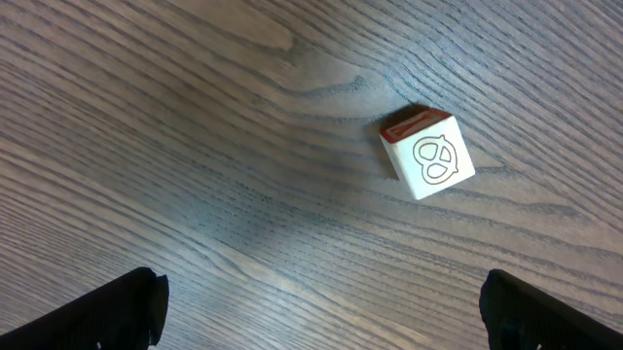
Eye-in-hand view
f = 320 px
Operator: Which way in the onboard image, up or down, gets the tool pointing at the white cube?
(1) down
(2) up
Robot: (2) up
Operator: lateral delta fingertips to the white cube
(1) left by 5.0 cm
(2) right by 5.0 cm
Robot: (2) right by 5.0 cm
Operator: Tell me how far into the scene the white cube sits, measured from the camera.
(1) 13.8 cm
(2) 2.5 cm
(3) 4.4 cm
(4) 7.8 cm
Robot: (1) 13.8 cm
